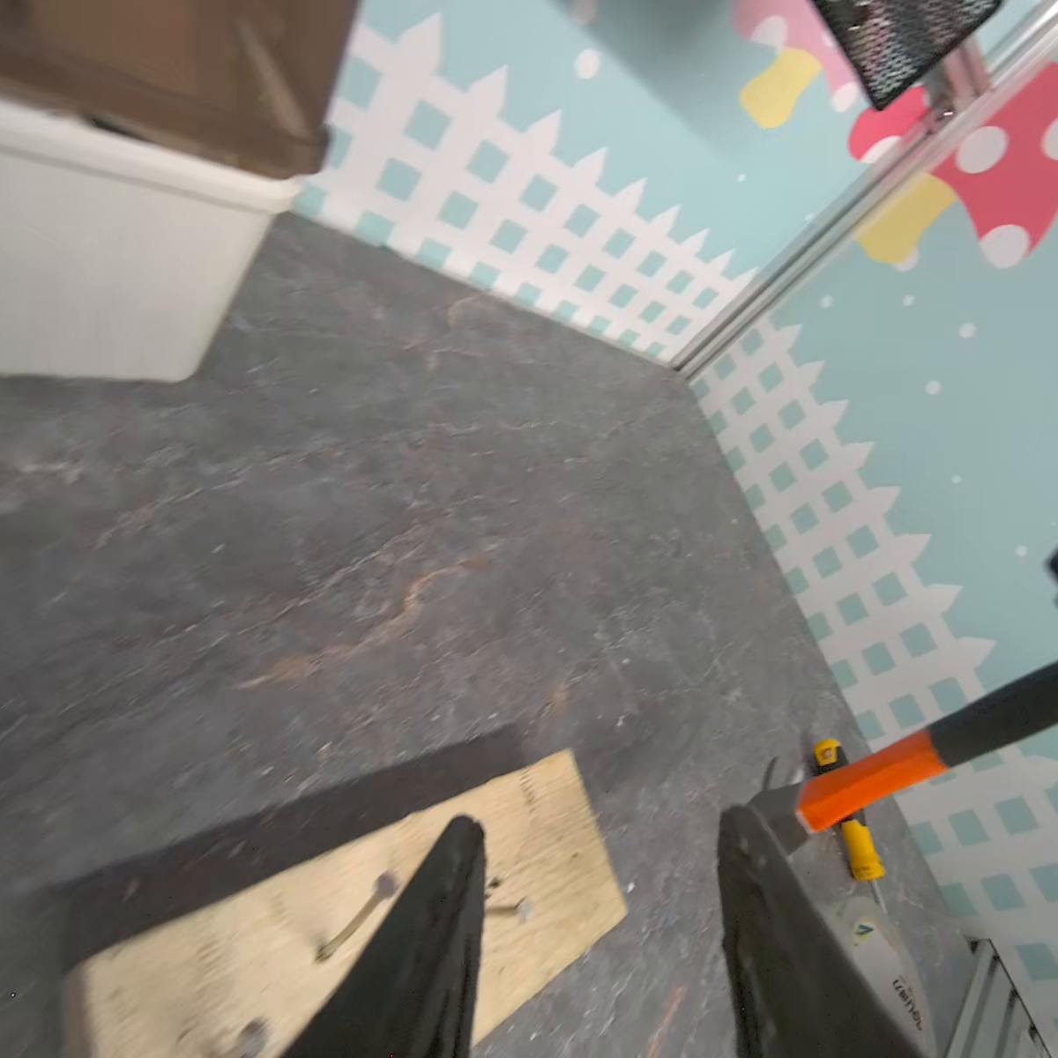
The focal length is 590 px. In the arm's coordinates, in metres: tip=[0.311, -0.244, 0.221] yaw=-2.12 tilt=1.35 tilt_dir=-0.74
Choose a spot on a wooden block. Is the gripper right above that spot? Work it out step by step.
Wooden block: pixel (165, 997)
Where the gripper would land: (250, 1008)
Error right in the picture ≈ -0.024 m
Error up in the picture ≈ -0.001 m
Picture right, in the arm's axes = (cos(yaw), sin(yaw)) = (cos(-2.12), sin(-2.12)) = (-0.522, -0.853)
Picture up, in the arm's axes = (-sin(yaw), cos(yaw)) = (0.853, -0.522)
Move = error right × picture right + error up × picture up = -0.024 × (-0.522, -0.853) + (-0.001) × (0.853, -0.522) = (0.012, 0.021) m
Goal = tip + move = (0.311, -0.244) + (0.012, 0.021) = (0.323, -0.223) m
Length of the move = √(0.012² + 0.021²) = 0.024 m
Lined up (within 0.02 m)? 0.024 ≥ 0.02, so no
